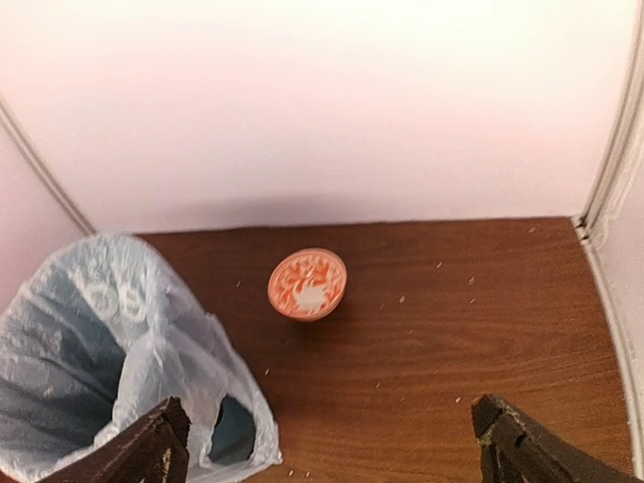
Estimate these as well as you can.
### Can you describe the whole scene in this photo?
A dark brown wood-grain surface is set against plain pale walls. A small round dish with an orange-red and white pattern sits near the back, and a container lined with a pale, translucent plastic bag is on the left. Dark gripper tips poke in at the two lower corners.

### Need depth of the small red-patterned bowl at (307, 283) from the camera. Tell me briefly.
Maybe 53.3 cm.

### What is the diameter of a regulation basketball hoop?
A regulation basketball hoop is 18 inches, or about 46 centimetres, across on the inside.

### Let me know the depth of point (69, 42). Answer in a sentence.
I'd say 41.0 cm.

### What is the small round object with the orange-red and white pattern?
A small bowl or dish

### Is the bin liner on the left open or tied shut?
It is open, with its wide mouth showing the inside.

